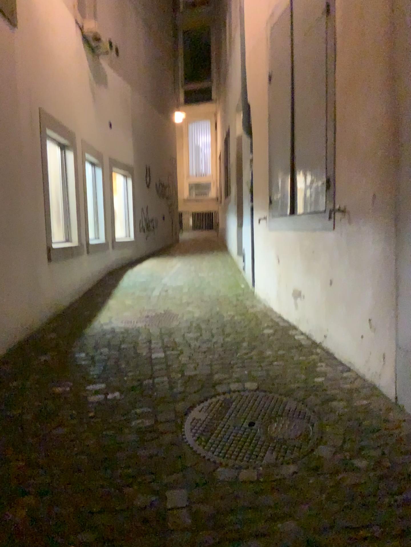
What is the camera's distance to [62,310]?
469cm

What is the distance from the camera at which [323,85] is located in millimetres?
3170

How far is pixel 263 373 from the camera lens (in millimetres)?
2951

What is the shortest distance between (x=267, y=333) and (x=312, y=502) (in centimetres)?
207

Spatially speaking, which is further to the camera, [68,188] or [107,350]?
[68,188]

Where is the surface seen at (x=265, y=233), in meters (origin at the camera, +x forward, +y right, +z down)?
(4.77, 0.64, -0.37)

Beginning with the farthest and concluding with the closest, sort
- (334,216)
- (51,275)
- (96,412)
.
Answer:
(51,275) → (334,216) → (96,412)

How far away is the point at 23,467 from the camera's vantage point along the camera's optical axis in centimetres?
205

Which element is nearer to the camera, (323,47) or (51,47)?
(323,47)

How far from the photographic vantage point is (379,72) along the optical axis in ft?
8.04

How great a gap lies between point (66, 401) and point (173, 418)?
2.27ft

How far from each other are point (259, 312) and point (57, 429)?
2.53 meters

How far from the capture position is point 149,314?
176 inches

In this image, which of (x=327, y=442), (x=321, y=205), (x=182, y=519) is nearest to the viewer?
(x=182, y=519)

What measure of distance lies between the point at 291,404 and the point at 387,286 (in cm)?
85

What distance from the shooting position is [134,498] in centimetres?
183

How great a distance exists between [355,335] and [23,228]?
2.72 meters

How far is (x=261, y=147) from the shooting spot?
15.7ft

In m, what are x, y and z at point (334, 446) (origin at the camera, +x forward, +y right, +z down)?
(2.13, 0.61, 0.85)

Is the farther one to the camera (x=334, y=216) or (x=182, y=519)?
(x=334, y=216)

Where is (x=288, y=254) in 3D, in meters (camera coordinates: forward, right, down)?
(4.03, 0.75, -0.12)

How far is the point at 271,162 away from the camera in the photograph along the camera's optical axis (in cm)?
442

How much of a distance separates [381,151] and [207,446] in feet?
5.93
